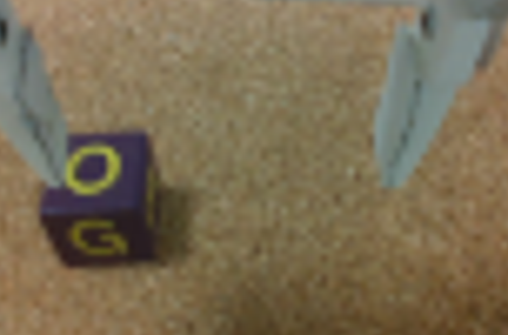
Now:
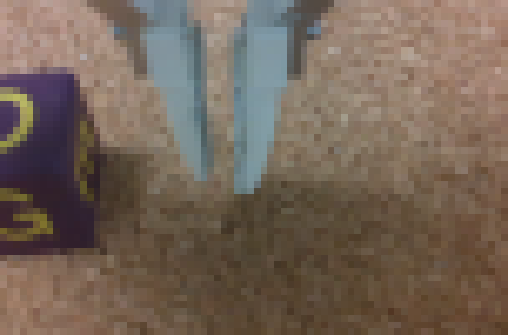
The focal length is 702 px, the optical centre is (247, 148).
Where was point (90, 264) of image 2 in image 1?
[151, 274]
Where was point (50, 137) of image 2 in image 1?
[128, 181]
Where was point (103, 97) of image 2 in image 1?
[162, 143]
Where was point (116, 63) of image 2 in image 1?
[173, 116]
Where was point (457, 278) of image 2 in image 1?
[425, 298]
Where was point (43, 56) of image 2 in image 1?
[116, 109]
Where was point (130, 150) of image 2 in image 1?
[182, 188]
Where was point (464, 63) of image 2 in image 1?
[446, 129]
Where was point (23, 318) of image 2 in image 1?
[102, 312]
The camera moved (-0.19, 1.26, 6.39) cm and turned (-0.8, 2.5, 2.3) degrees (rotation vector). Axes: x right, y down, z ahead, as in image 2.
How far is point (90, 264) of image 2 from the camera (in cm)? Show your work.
Match in image 1: (151, 274)
Lens distortion: small
With the camera's turn undone = (151, 274) rotated by (0.8, -2.5, -2.3) degrees = (125, 269)
Shift in x = 125 - 90 = 35 px
Pixels from centre = 125 - 247 = -122 px
Depth = (focal length * move right - pixels from centre * move ahead) / shift = (702 * (-0.19) - (-122) * 6.39) / 35 = (-133.38 - (-779.58)) / 35 = 646.2 / 35 = 18.5 cm
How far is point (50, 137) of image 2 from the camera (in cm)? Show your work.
Match in image 1: (128, 181)
Lens distortion: small
With the camera's turn undone = (128, 181) rotated by (0.8, -2.5, -2.3) degrees = (98, 177)
Shift in x = 98 - 50 = 48 px
Pixels from centre = 98 - 247 = -149 px
Depth = (focal length * move right - pixels from centre * move ahead) / shift = (702 * (-0.19) - (-149) * 6.39) / 48 = (-133.38 - (-952.11)) / 48 = 818.73 / 48 = 17.1 cm
